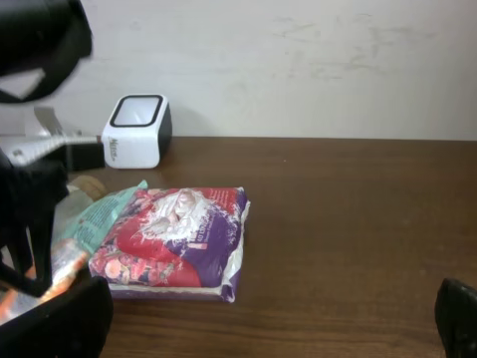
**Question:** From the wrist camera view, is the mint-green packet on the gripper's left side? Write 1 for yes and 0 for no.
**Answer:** 1

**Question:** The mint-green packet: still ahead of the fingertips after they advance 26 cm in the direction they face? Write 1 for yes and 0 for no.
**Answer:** 0

